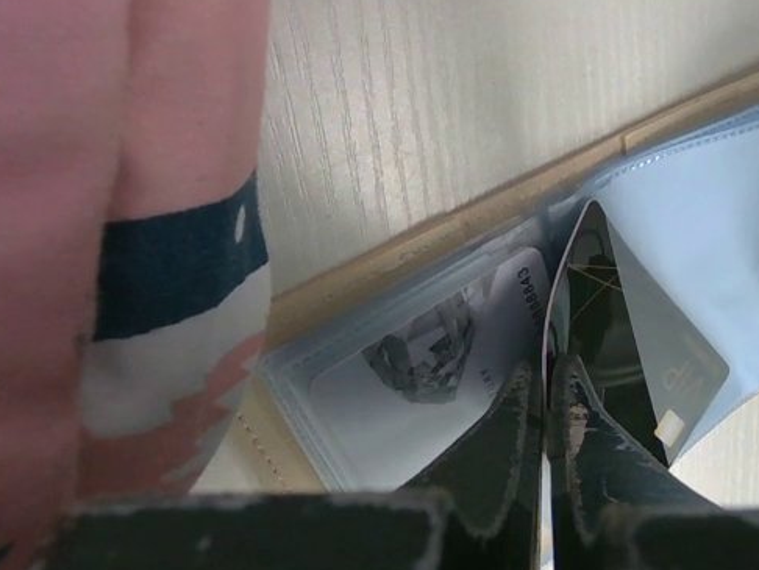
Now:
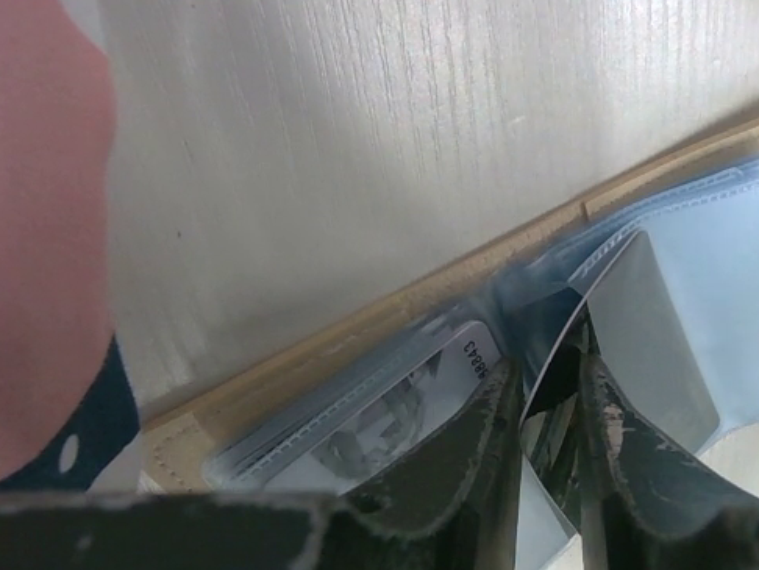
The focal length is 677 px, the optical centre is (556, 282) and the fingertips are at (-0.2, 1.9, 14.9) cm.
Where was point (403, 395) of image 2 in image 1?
[455, 310]
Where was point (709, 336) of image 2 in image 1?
[730, 284]
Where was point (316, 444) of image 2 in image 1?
[367, 344]
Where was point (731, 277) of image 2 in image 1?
[747, 220]
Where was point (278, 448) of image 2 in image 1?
[329, 345]
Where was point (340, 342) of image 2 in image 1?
[399, 259]
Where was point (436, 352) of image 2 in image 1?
[490, 272]
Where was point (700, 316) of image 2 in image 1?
[720, 261]
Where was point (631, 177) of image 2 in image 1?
[663, 115]
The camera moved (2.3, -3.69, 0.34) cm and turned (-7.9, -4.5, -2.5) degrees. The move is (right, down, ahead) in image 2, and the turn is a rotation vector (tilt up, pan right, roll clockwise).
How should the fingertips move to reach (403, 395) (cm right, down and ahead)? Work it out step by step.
Same point in image 1: (455, 310)
Lens distortion: small
With the camera's turn undone = (455, 310) rotated by (7.9, 4.5, 2.5) degrees = (510, 213)
Disparity in y = 213 - 395 = -182 px
Pixels from centre = 213 - 282 = -69 px
Depth = (focal length × move down - pixels from centre × move ahead) / disparity = (677 × (-3.69) - (-69) × 0.34) / (-182) = (-2498.13 - (-23.46)) / (-182) = -2474.67 / (-182) = 13.6 cm
Right of the camera = (x - centre x) × depth / focal length = (403 - 556) × 13.6 / 677 = -3.1 cm
Down from the camera = (y - centre y) × depth / focal length = (395 - 282) × 13.6 / 677 = 2.3 cm
From the fingertips = (right, down, depth) - fingertips = (-3.1, 2.3, 13.6) - (-0.2, 1.9, 14.9) = (-2.9, 0.4, -1.3) cm
Between the fingers? maybe
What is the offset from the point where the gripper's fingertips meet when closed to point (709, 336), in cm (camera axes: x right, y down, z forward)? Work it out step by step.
Same point in image 1: (730, 284)
Lens distortion: small
With the camera's turn undone = (730, 284) rotated by (7.9, 4.5, 2.5) degrees = (792, 198)
Disparity in y = 198 - 336 = -138 px
Pixels from centre = 198 - 282 = -84 px
Depth = (focal length × move down - pixels from centre × move ahead) / disparity = (677 × (-3.69) - (-84) × 0.34) / (-138) = (-2498.13 - (-28.56)) / (-138) = -2469.57 / (-138) = 17.9 cm
Right of the camera = (x - centre x) × depth / focal length = (709 - 556) × 17.9 / 677 = 4.0 cm
Down from the camera = (y - centre y) × depth / focal length = (336 - 282) × 17.9 / 677 = 1.4 cm
From the fingertips = (right, down, depth) - fingertips = (4.0, 1.4, 17.9) - (-0.2, 1.9, 14.9) = (4.2, -0.5, 3.0) cm
Between the fingers? no
